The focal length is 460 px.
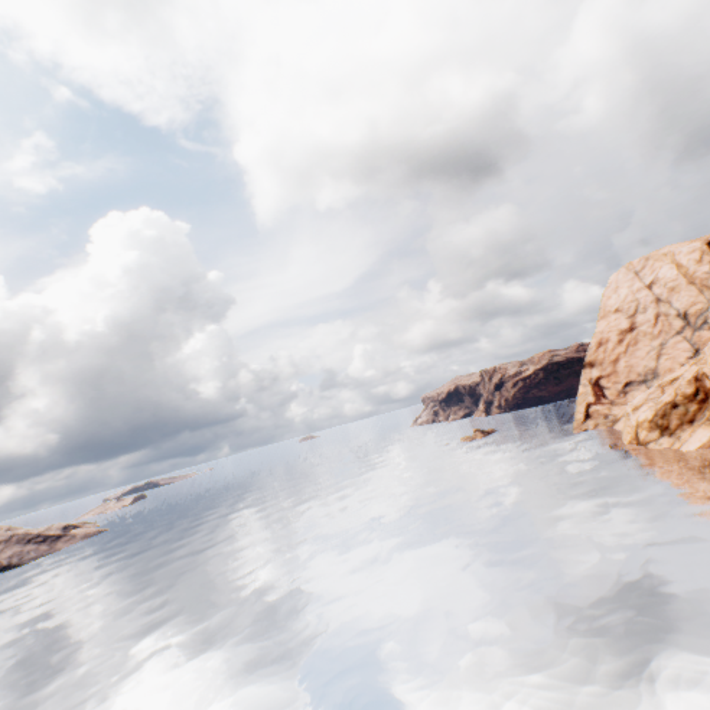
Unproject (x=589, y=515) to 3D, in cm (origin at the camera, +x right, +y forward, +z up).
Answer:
(2064, 4242, -1403)

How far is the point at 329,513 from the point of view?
73.5 metres

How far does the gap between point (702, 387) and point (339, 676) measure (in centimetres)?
5303

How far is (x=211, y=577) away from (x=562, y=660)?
4284cm

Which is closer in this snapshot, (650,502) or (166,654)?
(166,654)

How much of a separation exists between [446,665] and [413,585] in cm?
1175

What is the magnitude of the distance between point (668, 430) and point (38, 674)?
230 ft

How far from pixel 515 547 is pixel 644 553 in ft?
32.0

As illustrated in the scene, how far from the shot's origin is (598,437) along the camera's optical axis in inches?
2918

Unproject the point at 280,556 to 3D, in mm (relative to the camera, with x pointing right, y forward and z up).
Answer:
(-8916, 56723, -23690)

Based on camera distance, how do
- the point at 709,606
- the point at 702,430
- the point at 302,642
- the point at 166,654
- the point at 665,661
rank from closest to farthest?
1. the point at 665,661
2. the point at 709,606
3. the point at 302,642
4. the point at 166,654
5. the point at 702,430

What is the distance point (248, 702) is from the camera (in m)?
28.2

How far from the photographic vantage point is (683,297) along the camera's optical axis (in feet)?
258

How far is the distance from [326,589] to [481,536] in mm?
14964

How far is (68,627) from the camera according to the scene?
170ft

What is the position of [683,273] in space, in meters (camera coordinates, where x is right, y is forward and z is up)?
(55.45, 78.39, 14.03)

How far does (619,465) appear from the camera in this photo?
182ft

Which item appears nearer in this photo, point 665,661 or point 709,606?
point 665,661

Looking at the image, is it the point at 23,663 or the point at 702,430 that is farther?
the point at 702,430

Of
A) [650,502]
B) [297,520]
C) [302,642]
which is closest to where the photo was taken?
[302,642]

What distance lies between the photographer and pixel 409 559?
44.0 m

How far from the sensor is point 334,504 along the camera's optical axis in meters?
79.2

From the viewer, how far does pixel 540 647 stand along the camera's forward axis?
84.5 ft
